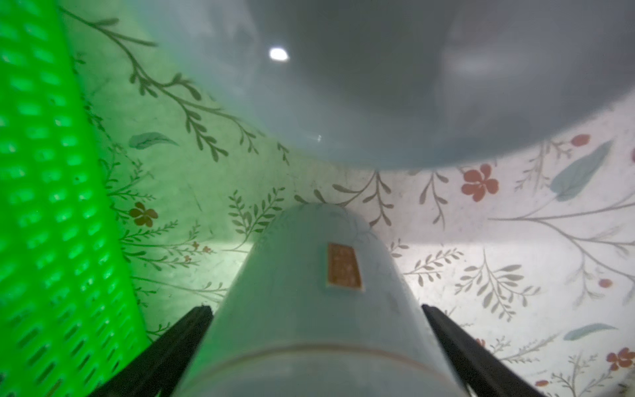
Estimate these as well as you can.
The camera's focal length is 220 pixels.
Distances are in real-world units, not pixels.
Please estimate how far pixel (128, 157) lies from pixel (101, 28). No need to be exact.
2 inches
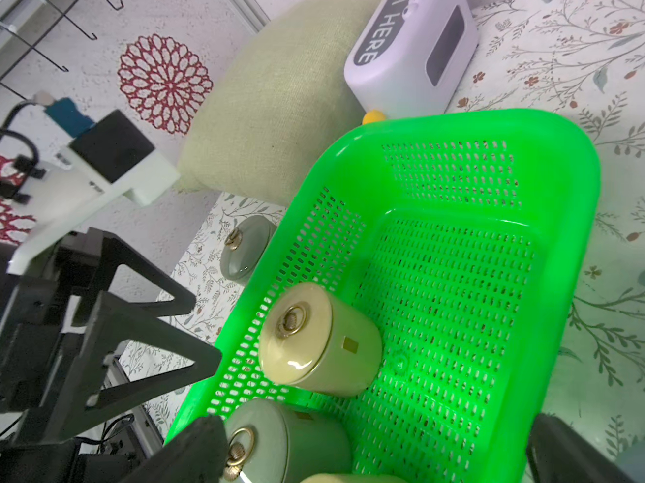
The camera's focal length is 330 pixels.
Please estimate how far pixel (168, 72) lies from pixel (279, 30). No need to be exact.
11 inches
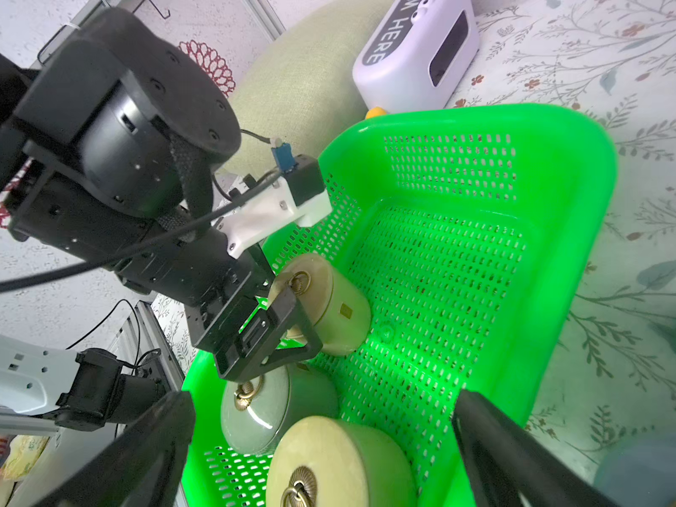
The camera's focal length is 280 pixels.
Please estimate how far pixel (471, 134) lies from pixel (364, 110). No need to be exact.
10 inches
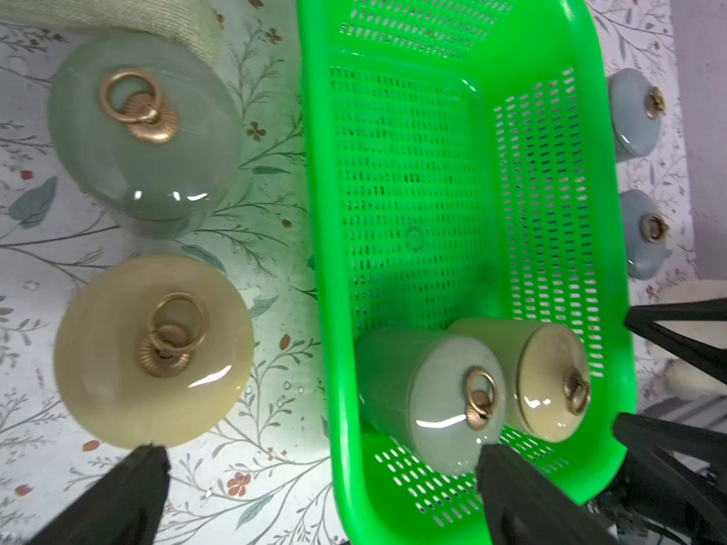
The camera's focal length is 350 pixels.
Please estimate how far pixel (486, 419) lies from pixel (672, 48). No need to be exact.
26 inches
